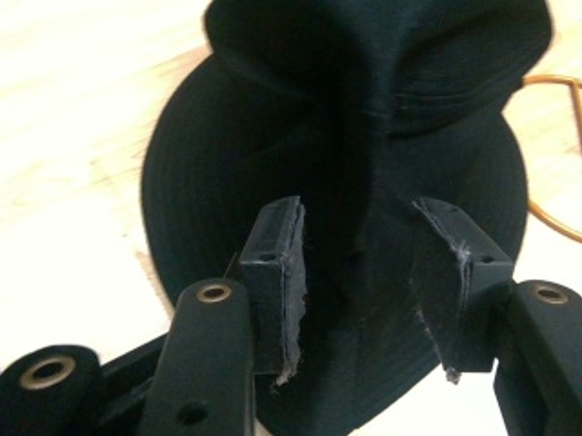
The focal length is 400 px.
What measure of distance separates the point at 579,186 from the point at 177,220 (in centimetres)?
27.6

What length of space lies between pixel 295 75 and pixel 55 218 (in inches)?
6.78

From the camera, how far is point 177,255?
0.225 meters

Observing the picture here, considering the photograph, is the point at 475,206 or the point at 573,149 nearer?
the point at 475,206

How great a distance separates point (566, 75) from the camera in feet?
1.048

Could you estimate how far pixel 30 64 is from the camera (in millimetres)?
291

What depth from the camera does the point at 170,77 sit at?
292mm

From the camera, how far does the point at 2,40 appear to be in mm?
299

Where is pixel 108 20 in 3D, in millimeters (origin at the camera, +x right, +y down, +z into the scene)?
(-140, -153, 315)

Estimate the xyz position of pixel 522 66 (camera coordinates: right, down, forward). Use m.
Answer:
(0.106, -0.069, 0.171)

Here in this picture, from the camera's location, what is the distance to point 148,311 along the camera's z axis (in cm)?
21.7

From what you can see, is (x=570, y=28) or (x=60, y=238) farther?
(x=570, y=28)

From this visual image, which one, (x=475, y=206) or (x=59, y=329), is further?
(x=475, y=206)

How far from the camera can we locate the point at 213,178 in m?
0.240

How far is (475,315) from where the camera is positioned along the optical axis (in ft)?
0.247

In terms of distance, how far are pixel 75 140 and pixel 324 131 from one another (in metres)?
0.186

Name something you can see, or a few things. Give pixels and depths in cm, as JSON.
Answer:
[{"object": "hat", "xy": [364, 118], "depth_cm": 10.8}]

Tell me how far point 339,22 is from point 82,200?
0.197 m
